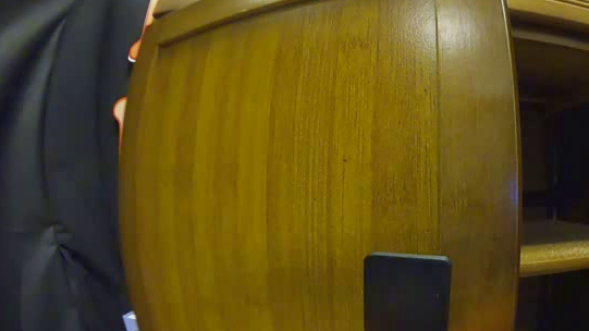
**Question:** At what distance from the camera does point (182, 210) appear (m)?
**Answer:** It's roughly 0.214 m from the lens.

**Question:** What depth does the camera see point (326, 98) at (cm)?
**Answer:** Around 16.5 cm.

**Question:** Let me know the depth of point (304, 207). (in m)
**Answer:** It's about 0.166 m away.

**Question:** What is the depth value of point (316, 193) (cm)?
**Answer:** Approximately 16.3 cm.

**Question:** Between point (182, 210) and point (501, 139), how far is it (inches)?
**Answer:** About 7.3 in apart.

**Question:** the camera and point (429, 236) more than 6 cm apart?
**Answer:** Yes

